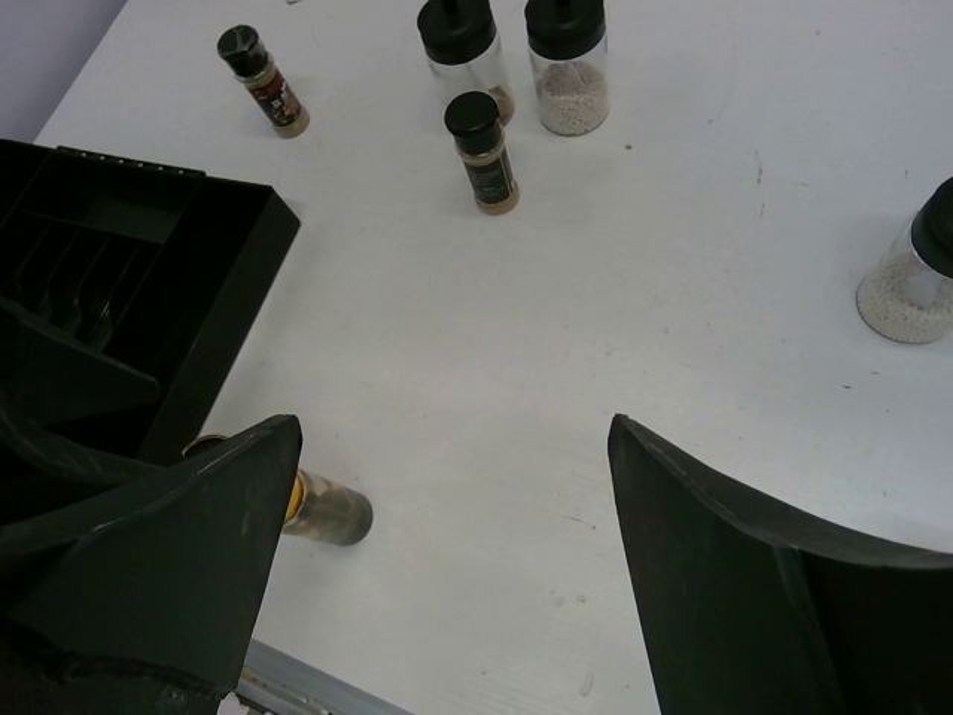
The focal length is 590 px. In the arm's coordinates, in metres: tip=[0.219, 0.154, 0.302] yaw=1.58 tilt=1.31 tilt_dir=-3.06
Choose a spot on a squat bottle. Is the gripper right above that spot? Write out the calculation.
Squat bottle: pixel (912, 283)
Going straight down, the gripper lands at: (564, 554)
Error right in the image: about 0.229 m
Error up in the image: about 0.151 m
Image right, in the arm's axes = (cos(yaw), sin(yaw)) = (cos(1.58), sin(1.58)) = (-0.009, 1.000)
Image up, in the arm's axes = (-sin(yaw), cos(yaw)) = (-1.000, -0.009)
Move = error right * image right + error up * image up = 0.229 * (-0.009, 1.000) + 0.151 * (-1.000, -0.009) = (-0.153, 0.228) m
Target = tip + move = (0.219, 0.154) + (-0.153, 0.228) = (0.066, 0.382) m
Distance to move = sqrt((-0.153)^2 + 0.228^2) = 0.275 m
Lined up (within 0.02 m)? 0.275 >= 0.02, so no
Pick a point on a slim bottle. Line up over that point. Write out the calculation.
Slim bottle: pixel (331, 516)
Going straight down, the gripper lands at: (564, 554)
Error right in the image: about -0.148 m
Error up in the image: about 0.019 m
Image right, in the arm's axes = (cos(yaw), sin(yaw)) = (cos(1.58), sin(1.58)) = (-0.009, 1.000)
Image up, in the arm's axes = (-sin(yaw), cos(yaw)) = (-1.000, -0.009)
Move = error right * image right + error up * image up = -0.148 * (-0.009, 1.000) + 0.019 * (-1.000, -0.009) = (-0.018, -0.148) m
Target = tip + move = (0.219, 0.154) + (-0.018, -0.148) = (0.201, 0.006) m
Distance to move = sqrt((-0.018)^2 + (-0.148)^2) = 0.149 m
Already lined up (within 0.02 m)? 0.149 >= 0.02, so no
